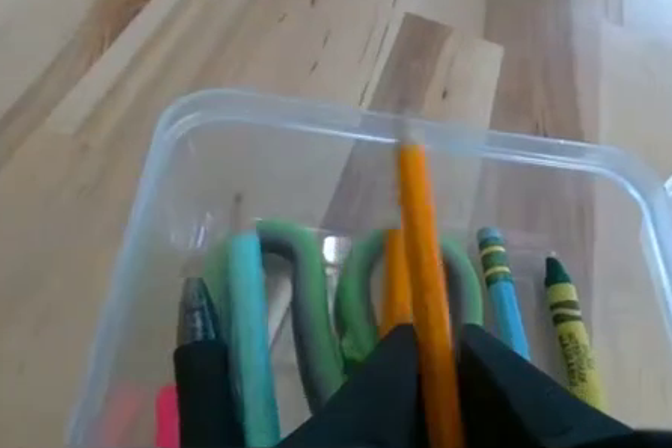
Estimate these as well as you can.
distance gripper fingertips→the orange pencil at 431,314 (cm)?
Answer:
2 cm, roughly.
